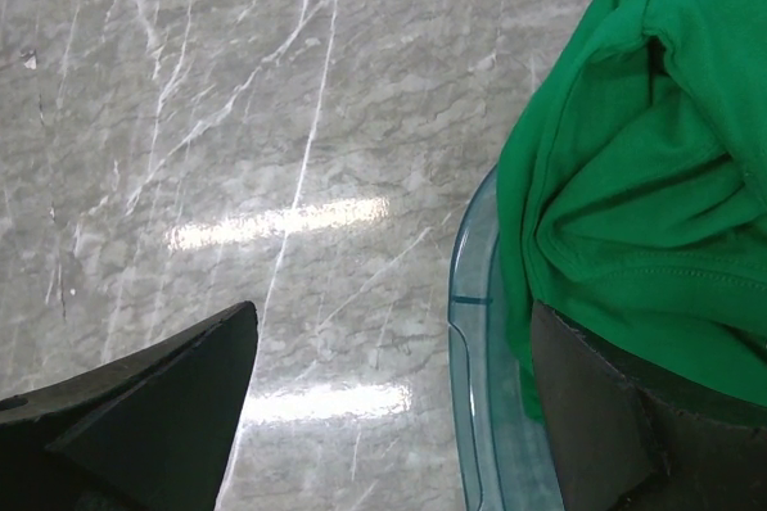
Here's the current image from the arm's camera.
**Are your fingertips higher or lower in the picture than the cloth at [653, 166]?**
lower

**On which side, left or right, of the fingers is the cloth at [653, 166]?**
right

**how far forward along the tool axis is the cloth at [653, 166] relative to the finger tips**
2.1 in

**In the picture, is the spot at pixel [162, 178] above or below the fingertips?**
above

